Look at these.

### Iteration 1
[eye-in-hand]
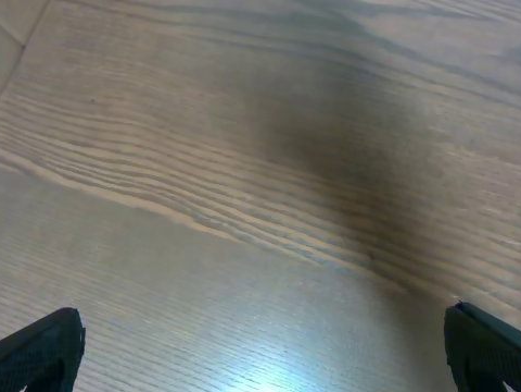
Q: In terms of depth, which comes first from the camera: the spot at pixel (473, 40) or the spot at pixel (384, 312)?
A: the spot at pixel (384, 312)
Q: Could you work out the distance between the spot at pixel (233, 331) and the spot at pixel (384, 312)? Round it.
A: 5 inches

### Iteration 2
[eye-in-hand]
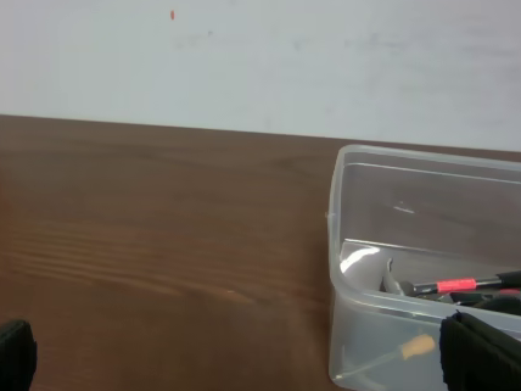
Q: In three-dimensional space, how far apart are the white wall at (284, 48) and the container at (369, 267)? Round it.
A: 13 inches
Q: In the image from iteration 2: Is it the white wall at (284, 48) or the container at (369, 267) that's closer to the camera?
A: the container
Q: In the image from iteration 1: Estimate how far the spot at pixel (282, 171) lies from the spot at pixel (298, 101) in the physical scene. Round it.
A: 3 inches
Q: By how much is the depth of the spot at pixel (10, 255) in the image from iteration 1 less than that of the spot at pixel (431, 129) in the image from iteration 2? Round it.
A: 9 inches
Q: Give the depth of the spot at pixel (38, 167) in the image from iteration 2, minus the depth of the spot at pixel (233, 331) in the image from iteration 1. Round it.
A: 7 inches
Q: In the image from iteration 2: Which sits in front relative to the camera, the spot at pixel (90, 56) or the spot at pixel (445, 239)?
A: the spot at pixel (445, 239)
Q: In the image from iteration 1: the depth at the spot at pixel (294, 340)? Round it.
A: 12 inches
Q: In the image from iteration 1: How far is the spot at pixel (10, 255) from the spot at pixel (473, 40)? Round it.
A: 20 inches
